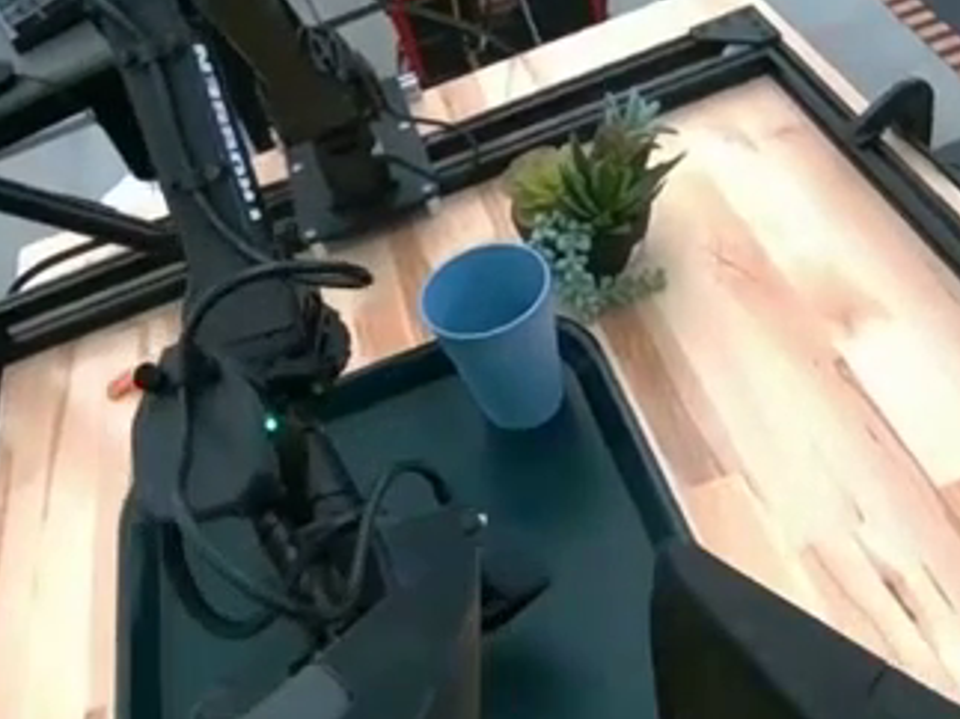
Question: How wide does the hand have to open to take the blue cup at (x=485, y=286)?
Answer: about 71 mm

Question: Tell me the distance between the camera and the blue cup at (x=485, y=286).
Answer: about 633 mm

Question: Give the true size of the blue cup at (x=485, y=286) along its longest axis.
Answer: about 116 mm

